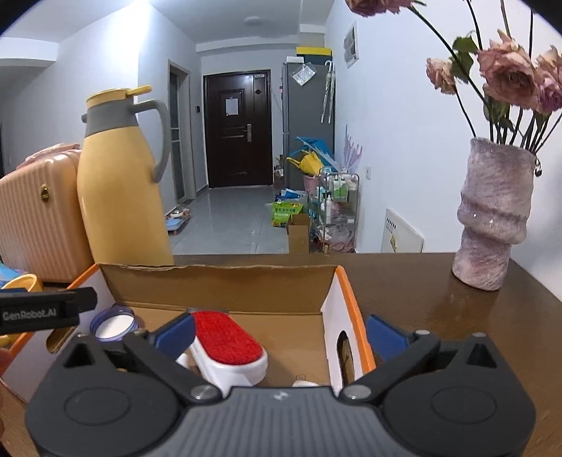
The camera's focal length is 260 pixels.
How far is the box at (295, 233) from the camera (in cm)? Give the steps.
True size ≈ 17.3 cm
Edges: (287, 233), (309, 233)
Size in pixels = 309 − 287 = 22 px
Distance from the camera = focal length × true size ÷ size in pixels = 260 × 17.3 ÷ 22 = 204.5 cm
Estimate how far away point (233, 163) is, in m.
4.40
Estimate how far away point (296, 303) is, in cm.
31.7
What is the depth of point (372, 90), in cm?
135.0
